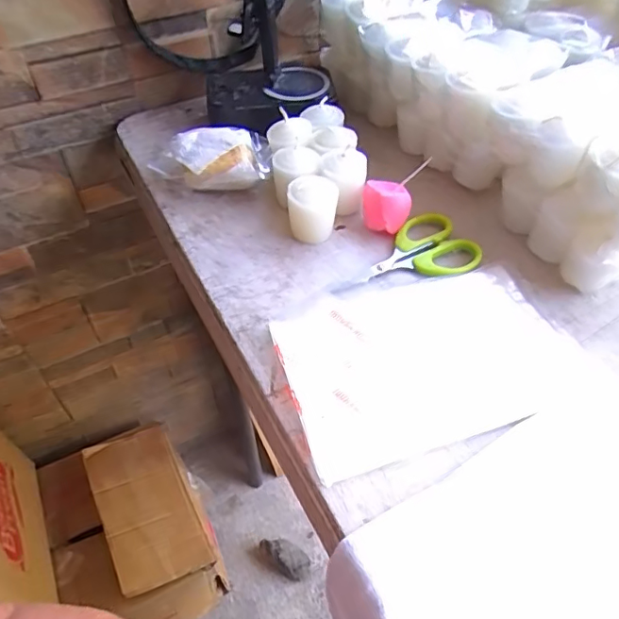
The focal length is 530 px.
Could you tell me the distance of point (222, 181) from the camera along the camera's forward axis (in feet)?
1.433

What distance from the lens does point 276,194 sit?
1.410 ft

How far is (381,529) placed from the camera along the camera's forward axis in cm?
27.5

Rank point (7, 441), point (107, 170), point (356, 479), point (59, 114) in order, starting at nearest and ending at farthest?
point (356, 479), point (59, 114), point (107, 170), point (7, 441)

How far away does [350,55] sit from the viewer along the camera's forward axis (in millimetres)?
506

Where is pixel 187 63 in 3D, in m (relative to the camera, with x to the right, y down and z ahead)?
(-0.126, -0.253, 0.546)

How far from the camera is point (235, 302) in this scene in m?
0.380

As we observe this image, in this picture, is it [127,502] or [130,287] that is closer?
[130,287]

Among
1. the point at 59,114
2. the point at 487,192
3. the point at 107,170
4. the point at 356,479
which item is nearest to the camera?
the point at 356,479

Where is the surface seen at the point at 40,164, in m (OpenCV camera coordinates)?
(-0.284, -0.153, 0.559)

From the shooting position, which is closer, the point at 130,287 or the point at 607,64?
the point at 607,64

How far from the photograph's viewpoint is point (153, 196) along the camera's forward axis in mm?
459

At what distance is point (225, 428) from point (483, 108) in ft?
2.817

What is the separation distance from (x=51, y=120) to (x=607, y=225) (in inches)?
20.19

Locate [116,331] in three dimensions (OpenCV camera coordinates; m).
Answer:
(-0.280, 0.032, 0.768)

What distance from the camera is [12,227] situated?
0.590 m

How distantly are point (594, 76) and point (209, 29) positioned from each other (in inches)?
14.32

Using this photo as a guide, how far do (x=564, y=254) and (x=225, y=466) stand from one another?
86.0 centimetres

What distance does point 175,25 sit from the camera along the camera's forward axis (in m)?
0.525

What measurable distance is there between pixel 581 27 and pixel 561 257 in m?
0.205

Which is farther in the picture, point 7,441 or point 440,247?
point 7,441

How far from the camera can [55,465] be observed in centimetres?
88.2

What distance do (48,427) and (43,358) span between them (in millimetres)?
163
